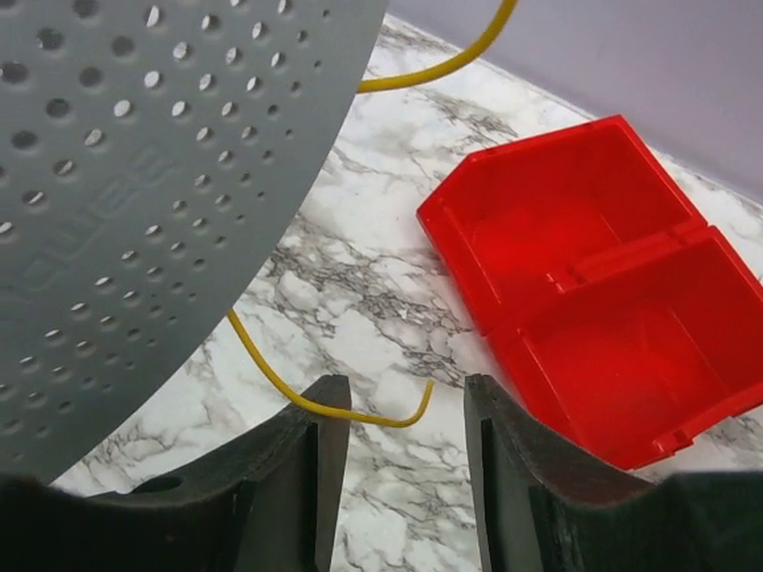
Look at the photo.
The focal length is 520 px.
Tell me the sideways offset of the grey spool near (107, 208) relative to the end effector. left 3.2 cm
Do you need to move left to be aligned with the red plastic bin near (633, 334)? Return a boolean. false
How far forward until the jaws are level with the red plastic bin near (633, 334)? about 17.7 cm
